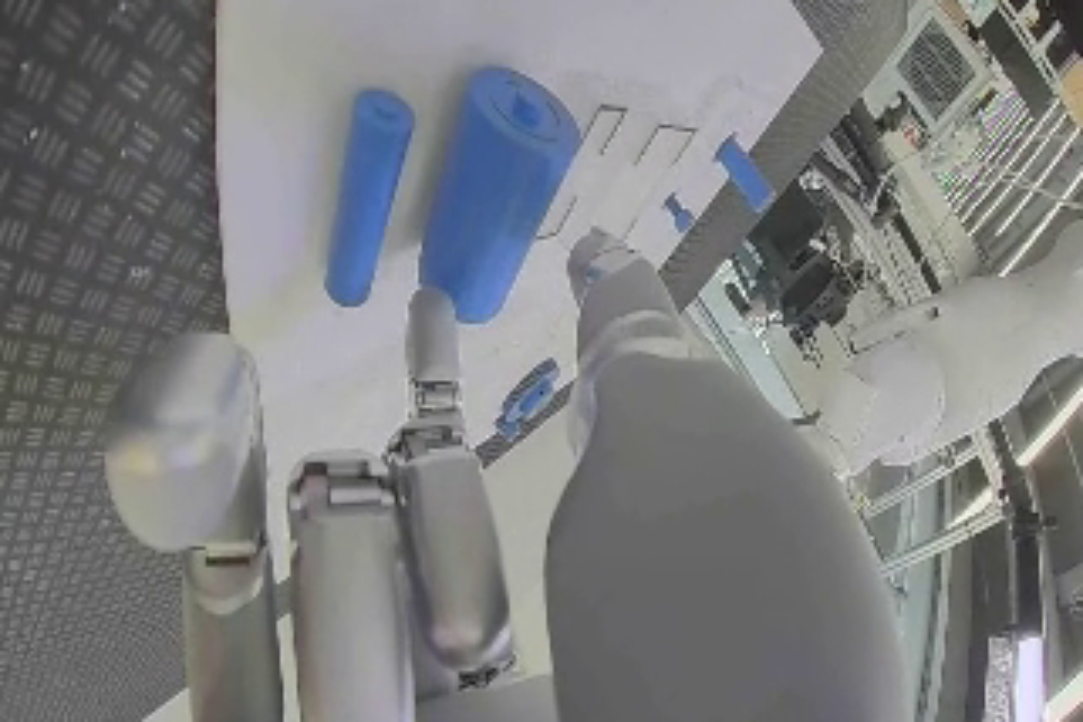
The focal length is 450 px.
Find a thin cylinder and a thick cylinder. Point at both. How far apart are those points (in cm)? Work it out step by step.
Thin cylinder: pixel (372, 197), depth ≈ 9.7 cm
Thick cylinder: pixel (501, 190), depth ≈ 11.1 cm
Gap in the image plane ≈ 3.0 cm
Depth gap = 11.1 - 9.7 = 1.4 cm
Straight-line distance = √(gap in the image plane² + depth gap²) = √(3.0² + 1.4²) = 3.3 cm
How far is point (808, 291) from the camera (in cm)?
158.7
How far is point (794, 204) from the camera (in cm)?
150.6
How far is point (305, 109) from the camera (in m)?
0.084
